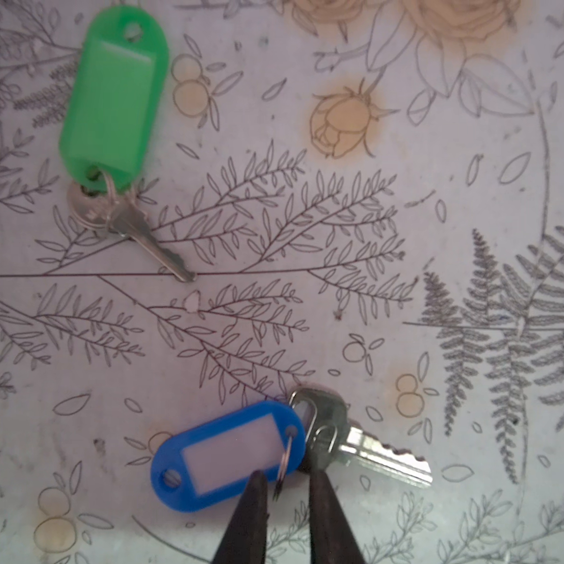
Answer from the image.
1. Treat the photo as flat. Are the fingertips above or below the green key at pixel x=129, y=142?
below
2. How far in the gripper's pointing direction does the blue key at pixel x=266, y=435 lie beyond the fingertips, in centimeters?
roughly 1.1 centimeters
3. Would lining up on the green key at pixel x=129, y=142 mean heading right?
no
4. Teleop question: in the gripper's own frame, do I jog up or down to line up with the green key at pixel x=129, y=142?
up
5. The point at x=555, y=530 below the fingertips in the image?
yes
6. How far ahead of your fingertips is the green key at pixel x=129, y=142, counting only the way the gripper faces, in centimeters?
roughly 4.1 centimeters
